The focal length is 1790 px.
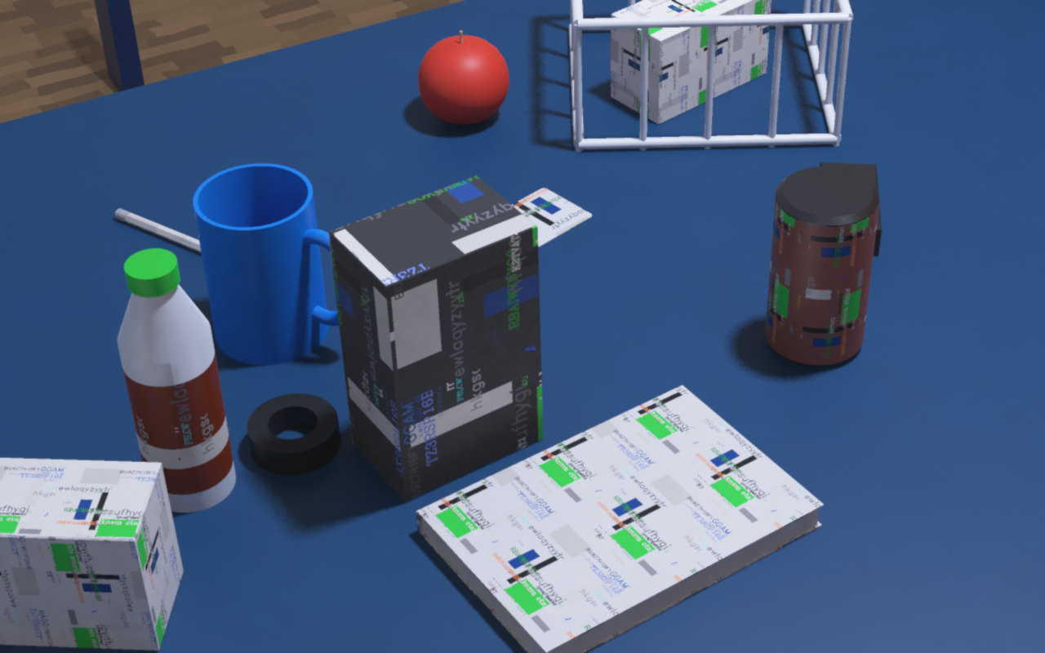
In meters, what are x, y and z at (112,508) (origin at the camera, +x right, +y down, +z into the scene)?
(-0.225, 0.100, 0.981)

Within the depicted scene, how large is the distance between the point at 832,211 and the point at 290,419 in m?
0.372

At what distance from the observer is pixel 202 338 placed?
3.426 feet

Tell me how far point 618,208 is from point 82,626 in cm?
53.8

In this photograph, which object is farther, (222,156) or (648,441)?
(222,156)

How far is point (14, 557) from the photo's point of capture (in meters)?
0.976

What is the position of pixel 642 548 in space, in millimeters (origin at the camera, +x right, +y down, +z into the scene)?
(70, 129, 1045)

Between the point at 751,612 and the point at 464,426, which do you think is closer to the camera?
the point at 751,612

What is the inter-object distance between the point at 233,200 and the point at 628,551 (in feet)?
1.244

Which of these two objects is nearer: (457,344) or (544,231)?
(457,344)

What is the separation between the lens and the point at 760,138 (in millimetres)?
1410

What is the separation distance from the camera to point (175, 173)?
4.620ft

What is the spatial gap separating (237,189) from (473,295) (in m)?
0.247

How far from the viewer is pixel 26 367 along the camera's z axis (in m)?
1.221

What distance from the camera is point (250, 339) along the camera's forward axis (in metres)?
1.203

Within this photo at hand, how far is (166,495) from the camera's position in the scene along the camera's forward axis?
1022 millimetres

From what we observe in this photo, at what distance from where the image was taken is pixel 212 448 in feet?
3.560
